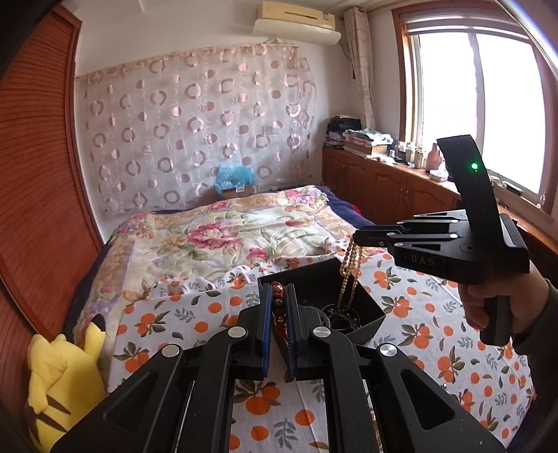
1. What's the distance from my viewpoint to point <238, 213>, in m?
1.274 m
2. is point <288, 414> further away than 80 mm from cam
yep
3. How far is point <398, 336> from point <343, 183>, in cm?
194.7 cm
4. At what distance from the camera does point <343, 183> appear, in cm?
201.7 cm
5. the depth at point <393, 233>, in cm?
18.1 cm
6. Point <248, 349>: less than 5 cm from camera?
nope
